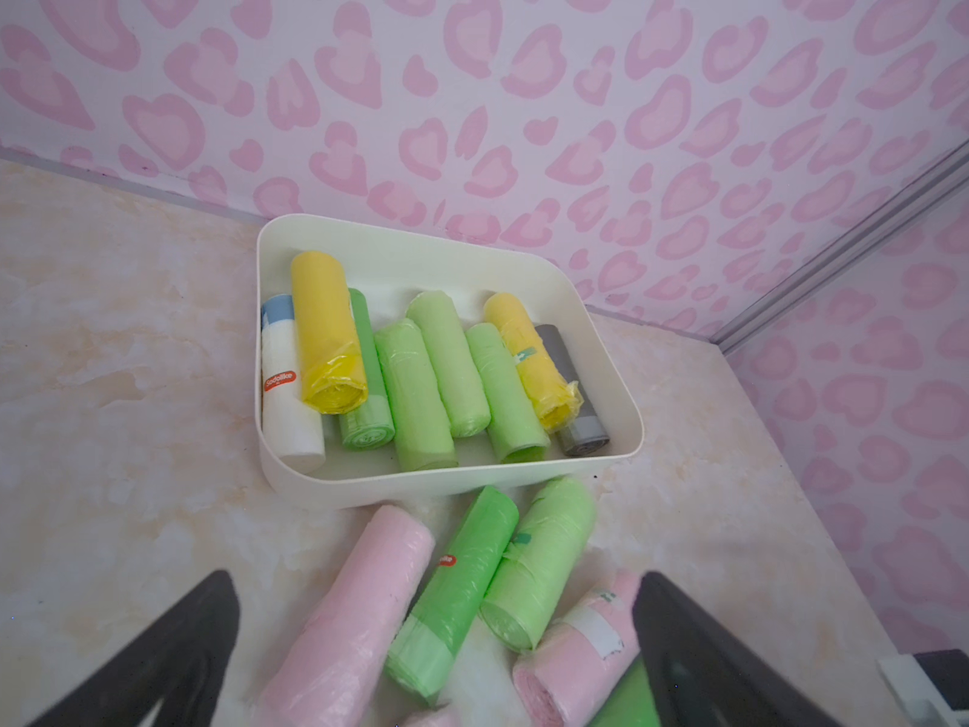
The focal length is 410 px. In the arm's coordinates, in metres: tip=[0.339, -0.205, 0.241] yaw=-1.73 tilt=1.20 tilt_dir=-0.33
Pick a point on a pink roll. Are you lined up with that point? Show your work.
Pink roll: pixel (343, 623)
Spot straight below the gripper: (308, 669)
Error right in the image ≈ 0.018 m
Error up in the image ≈ 0.022 m
Image right, in the arm's axes = (cos(yaw), sin(yaw)) = (cos(-1.73), sin(-1.73)) = (-0.159, -0.987)
Image up, in the arm's axes = (-sin(yaw), cos(yaw)) = (0.987, -0.159)
Move = error right × image right + error up × image up = 0.018 × (-0.159, -0.987) + 0.022 × (0.987, -0.159) = (0.019, -0.021) m
New position = tip + move = (0.339, -0.205) + (0.019, -0.021) = (0.358, -0.226) m
Length of the move = √(0.019² + (-0.021)²) = 0.028 m
Lined up (within 0.02 m)? 0.028 ≥ 0.02, so no
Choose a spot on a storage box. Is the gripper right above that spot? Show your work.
Storage box: pixel (433, 487)
Spot straight below the gripper: (308, 669)
Error right in the image ≈ 0.075 m
Error up in the image ≈ 0.111 m
Image right, in the arm's axes = (cos(yaw), sin(yaw)) = (cos(-1.73), sin(-1.73)) = (-0.159, -0.987)
Image up, in the arm's axes = (-sin(yaw), cos(yaw)) = (0.987, -0.159)
Move = error right × image right + error up × image up = 0.075 × (-0.159, -0.987) + 0.111 × (0.987, -0.159) = (0.098, -0.092) m
New position = tip + move = (0.339, -0.205) + (0.098, -0.092) = (0.437, -0.297) m
Length of the move = √(0.098² + (-0.092)²) = 0.134 m
Lined up (within 0.02 m)? 0.134 ≥ 0.02, so no
